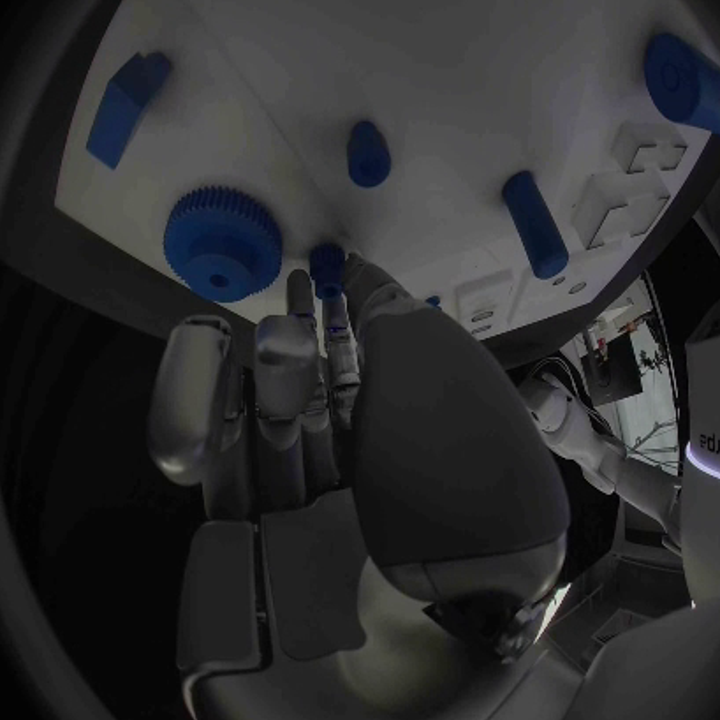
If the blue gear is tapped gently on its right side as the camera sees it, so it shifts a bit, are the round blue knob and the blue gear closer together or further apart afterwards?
further apart

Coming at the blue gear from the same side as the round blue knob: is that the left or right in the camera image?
right

